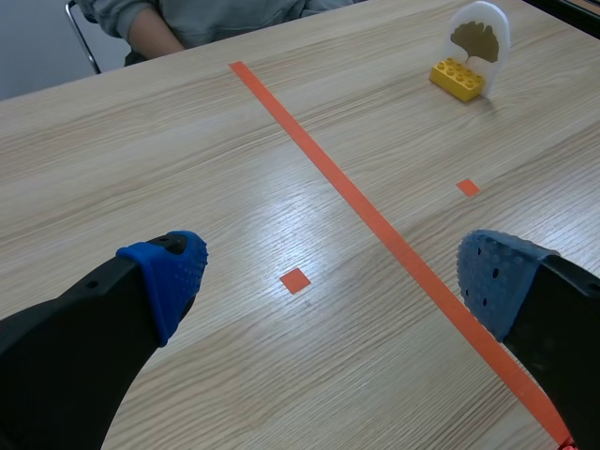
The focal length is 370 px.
Estimate the camera's range to the point at (x=185, y=290).
a: 7.7cm
b: 21.1cm
c: 10.7cm
d: 15.1cm
c
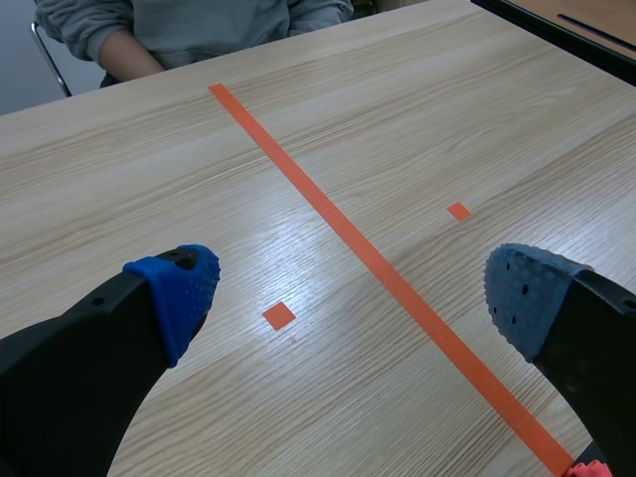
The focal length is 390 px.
Estimate the camera's range to the point at (x=411, y=189).
a: 83.1cm
b: 42.0cm
c: 21.2cm
b
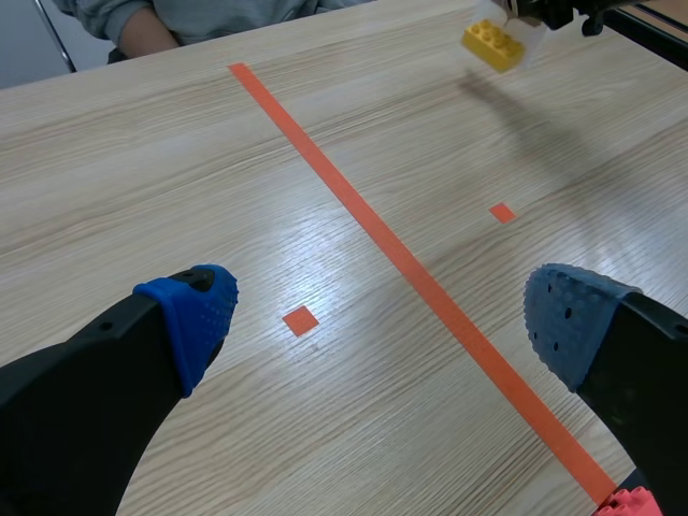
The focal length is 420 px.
Estimate the camera's range to the point at (x=185, y=177).
a: 68.4cm
b: 22.1cm
c: 38.9cm
c
